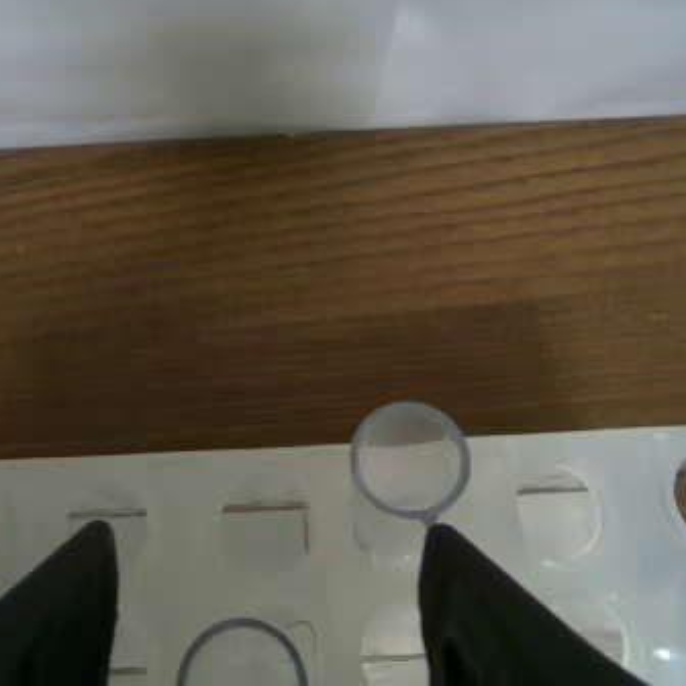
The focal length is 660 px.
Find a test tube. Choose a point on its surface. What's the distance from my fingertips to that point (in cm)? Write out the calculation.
Where the fingertips would meet: pixel (266, 564), depth ≈ 9.7 cm
Test tube: pixel (411, 464), depth ≈ 13.2 cm
Ahead = object depth - fingertip depth = 13.2 - 9.7 = 3.5 cm
Right of the fingertips ≈ 2.9 cm
Down from the fingertips ≈ -0.7 cm
Distance = sqrt(ahead^2 + right^2 + down^2) = sqrt(3.5^2 + 2.9^2 + (-0.7)^2) = 4.6 cm
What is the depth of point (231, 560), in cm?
12.7
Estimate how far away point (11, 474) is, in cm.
13.3
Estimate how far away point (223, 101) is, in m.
0.25
